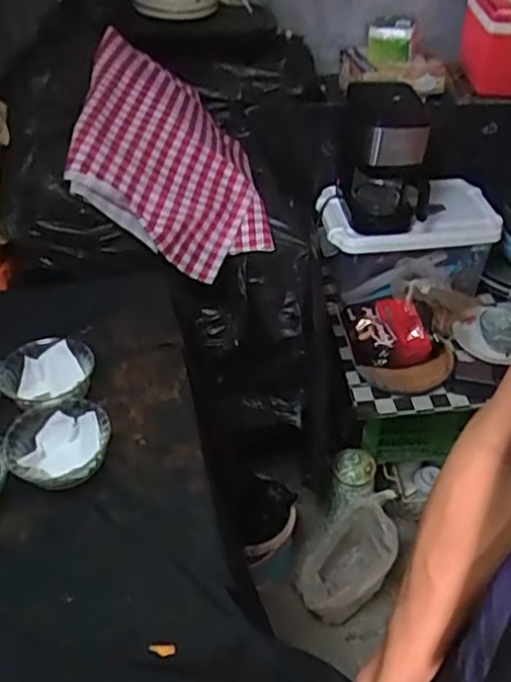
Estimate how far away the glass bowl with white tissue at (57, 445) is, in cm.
73.3
